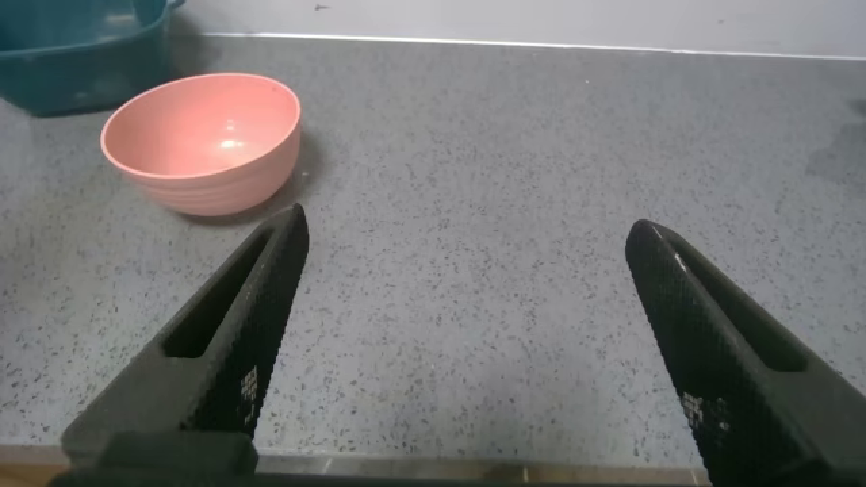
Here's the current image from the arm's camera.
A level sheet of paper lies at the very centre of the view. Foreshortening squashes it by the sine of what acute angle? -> 47 deg
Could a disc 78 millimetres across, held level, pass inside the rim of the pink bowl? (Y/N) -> Y
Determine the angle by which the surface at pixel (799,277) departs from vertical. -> 90 deg
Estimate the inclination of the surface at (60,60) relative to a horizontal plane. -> 73 deg
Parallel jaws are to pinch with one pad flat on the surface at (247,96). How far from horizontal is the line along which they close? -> 21 deg
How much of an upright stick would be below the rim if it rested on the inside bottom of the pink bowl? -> 60 millimetres
